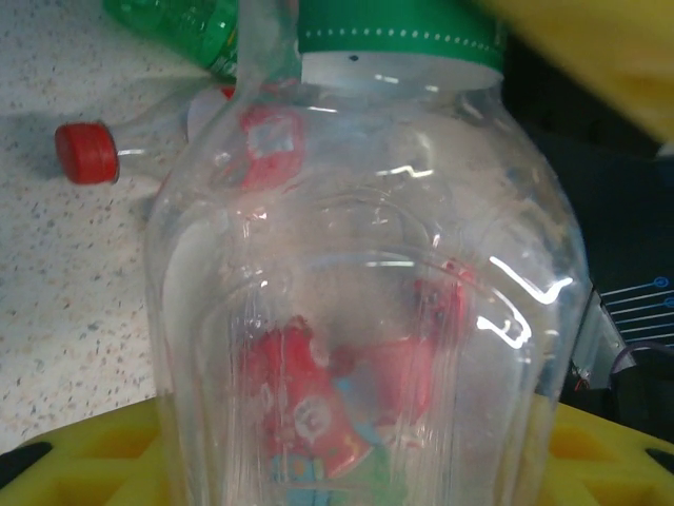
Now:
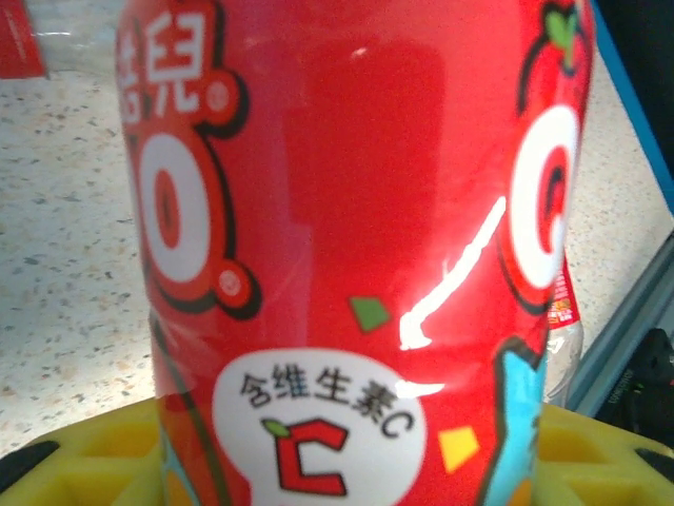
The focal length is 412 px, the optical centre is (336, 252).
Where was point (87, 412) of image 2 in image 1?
hidden
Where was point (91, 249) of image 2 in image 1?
[137, 314]
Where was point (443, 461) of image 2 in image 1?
moved
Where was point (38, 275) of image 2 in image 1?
[98, 338]
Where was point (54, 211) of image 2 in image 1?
[107, 285]
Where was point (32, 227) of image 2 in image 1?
[91, 299]
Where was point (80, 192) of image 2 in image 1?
[126, 268]
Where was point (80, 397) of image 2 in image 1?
hidden
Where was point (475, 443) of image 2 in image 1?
moved
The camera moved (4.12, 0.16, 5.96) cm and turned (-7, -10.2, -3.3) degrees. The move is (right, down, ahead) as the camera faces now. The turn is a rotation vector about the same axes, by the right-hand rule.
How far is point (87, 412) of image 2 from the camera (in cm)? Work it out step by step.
In image 1: hidden, so can't triangulate
Depth by eye ≈ 17.1 cm
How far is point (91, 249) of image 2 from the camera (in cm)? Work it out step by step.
In image 1: (137, 314)
Lens distortion: small
With the camera's turn undone = (137, 314) rotated by (7, 10.2, 3.3) degrees = (221, 252)
Disparity in x = 221 - 91 = 130 px
Pixels from centre = 221 - 336 = -115 px
Depth = (focal length × move right - pixels from centre × move ahead) / disparity = (412 × 4.12 - (-115) × 5.96) / 130 = (1697.44 - (-685.4)) / 130 = 2382.84 / 130 = 18.3 cm
